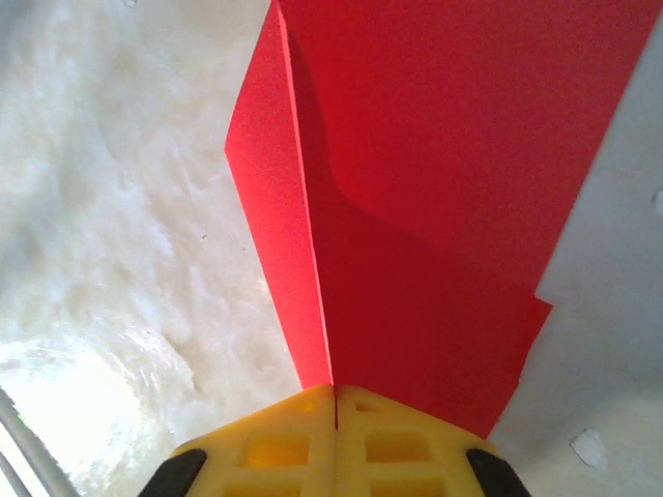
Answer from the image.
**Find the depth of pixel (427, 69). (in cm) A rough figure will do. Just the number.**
10

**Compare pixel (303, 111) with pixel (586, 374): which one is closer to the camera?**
pixel (586, 374)

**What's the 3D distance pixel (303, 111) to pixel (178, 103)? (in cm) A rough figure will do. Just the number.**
5

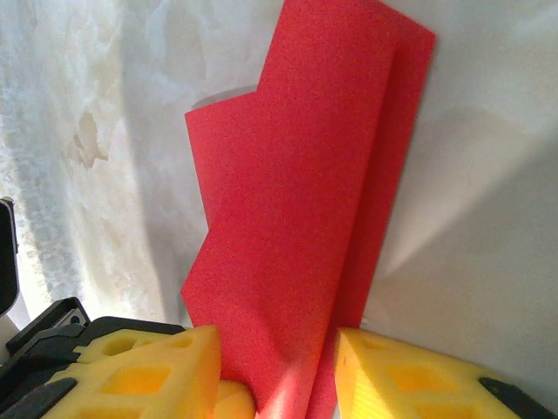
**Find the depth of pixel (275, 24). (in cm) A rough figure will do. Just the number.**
8

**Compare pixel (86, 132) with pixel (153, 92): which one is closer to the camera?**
pixel (153, 92)

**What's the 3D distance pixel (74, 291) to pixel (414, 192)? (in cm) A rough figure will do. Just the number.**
32

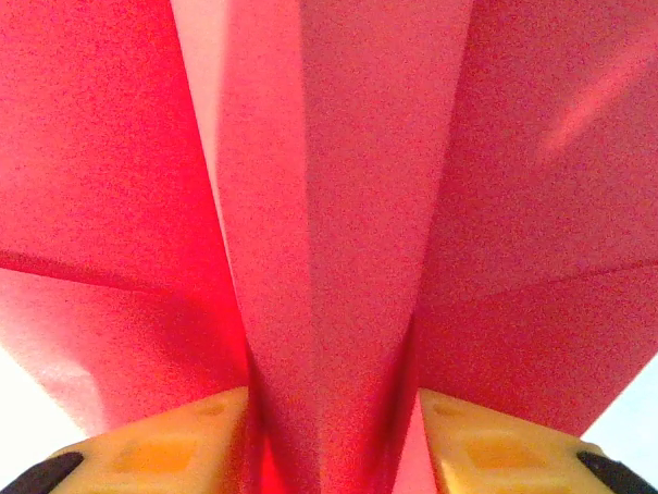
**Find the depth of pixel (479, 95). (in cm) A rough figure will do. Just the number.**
7

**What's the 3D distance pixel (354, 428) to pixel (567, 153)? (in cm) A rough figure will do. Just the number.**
7

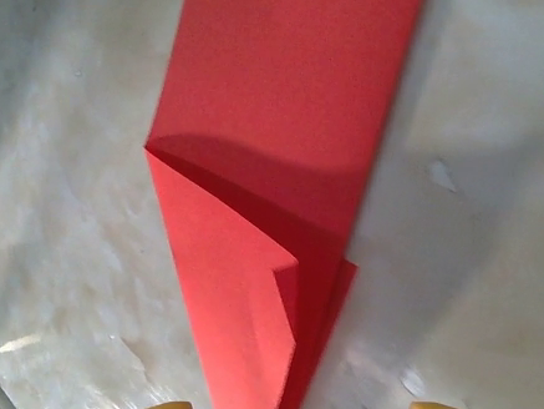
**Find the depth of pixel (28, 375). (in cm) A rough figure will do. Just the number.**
25

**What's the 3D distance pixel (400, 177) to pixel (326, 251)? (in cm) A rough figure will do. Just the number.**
3

